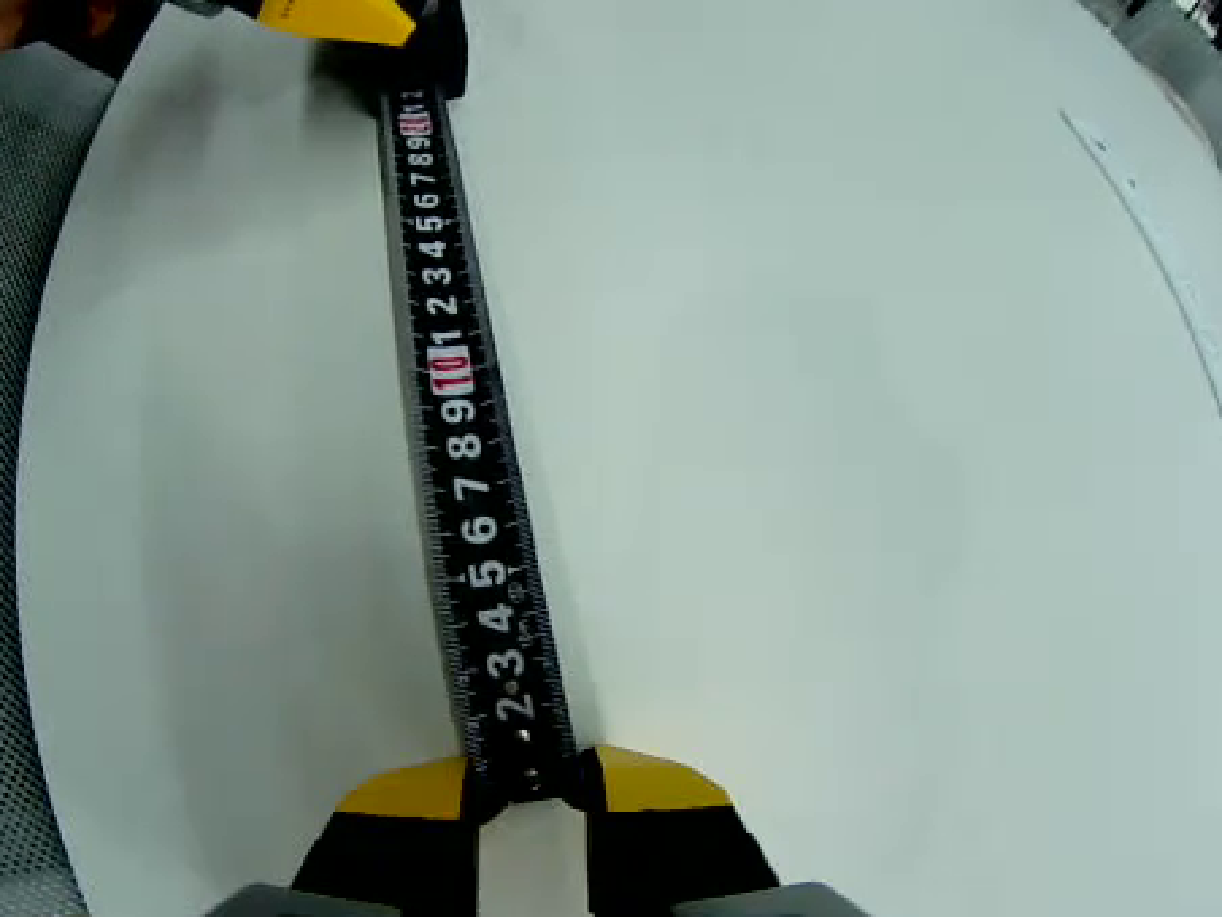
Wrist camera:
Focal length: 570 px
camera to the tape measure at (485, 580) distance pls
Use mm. roughly 121 mm
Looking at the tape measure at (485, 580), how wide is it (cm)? roughly 2.2 cm
